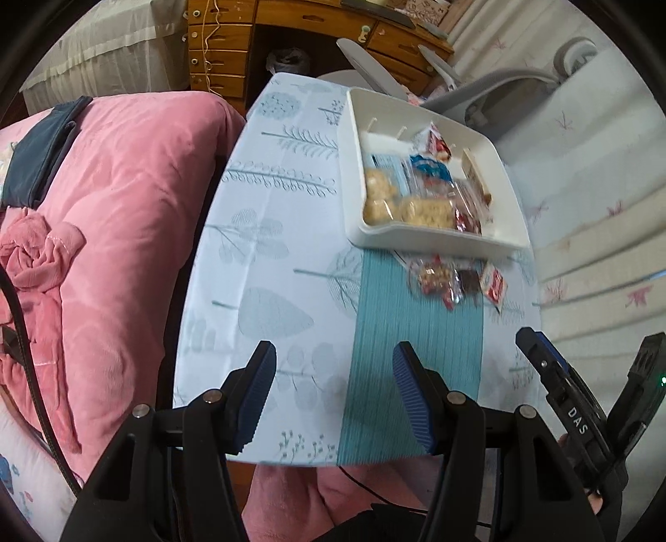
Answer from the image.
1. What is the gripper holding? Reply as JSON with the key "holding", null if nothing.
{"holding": null}
2. What's the range from the camera to the white bin seen at (433,240)? No need to be exact.
0.30 m.
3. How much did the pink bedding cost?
Can't tell from the photo
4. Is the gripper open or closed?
Open
